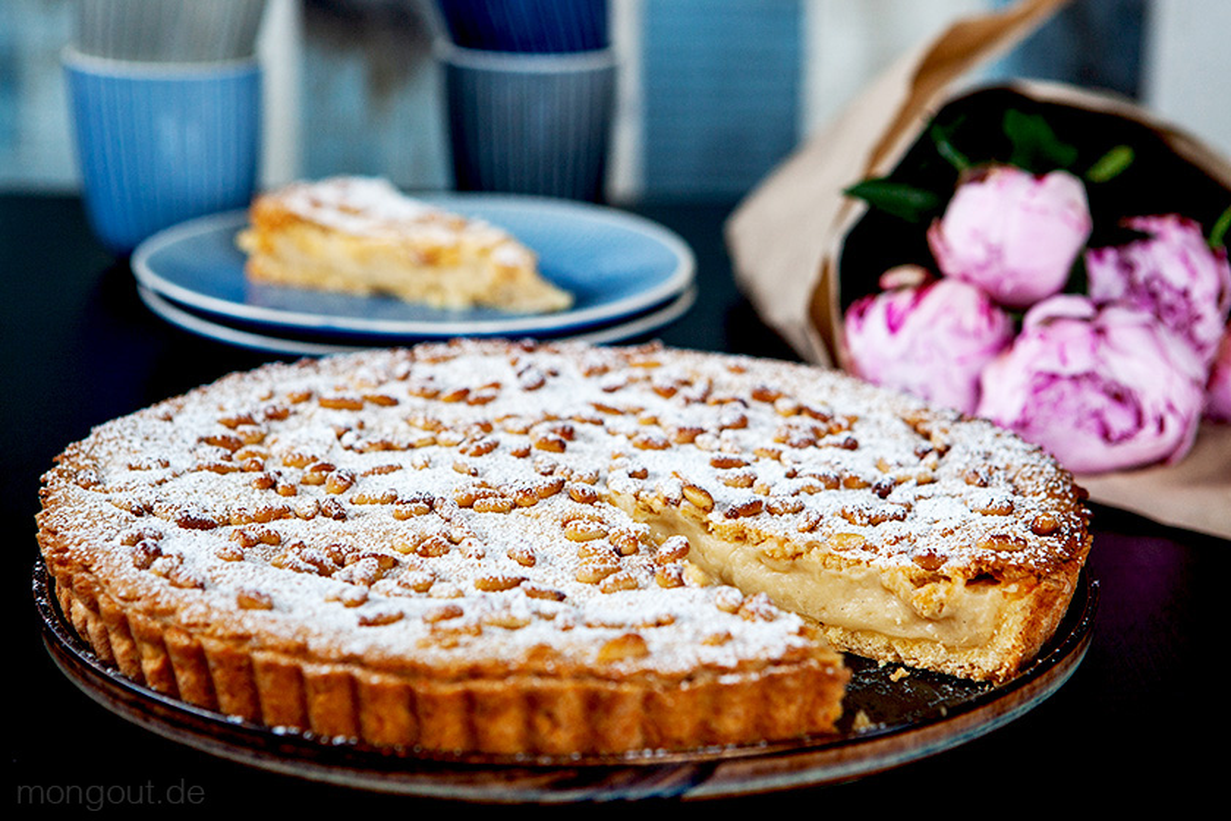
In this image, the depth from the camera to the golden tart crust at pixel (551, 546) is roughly 52.4 cm.
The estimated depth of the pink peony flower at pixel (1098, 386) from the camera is 61.4 cm.
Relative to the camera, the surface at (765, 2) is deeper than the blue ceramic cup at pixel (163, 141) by 23.6 cm.
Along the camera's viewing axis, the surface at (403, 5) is 100.5 cm out.
